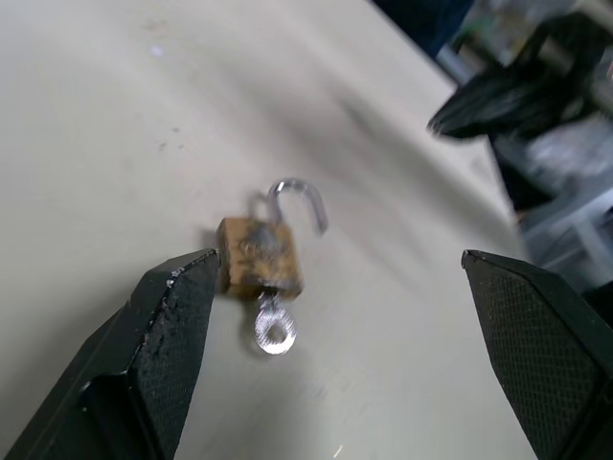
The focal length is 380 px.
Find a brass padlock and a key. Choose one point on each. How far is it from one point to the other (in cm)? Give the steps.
Brass padlock: at (260, 257), depth: about 11.4 cm
Key: at (273, 327), depth: about 10.8 cm
Offset across the image: about 2.0 cm
Depth offset = 11.4 - 10.8 = 0.6 cm
Distance = sqrt(offset across the image^2 + depth offset^2) = sqrt(2.0^2 + 0.6^2) = 2.1 cm
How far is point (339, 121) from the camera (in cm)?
21.1
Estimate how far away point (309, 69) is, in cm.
22.5
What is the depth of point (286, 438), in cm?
9.1
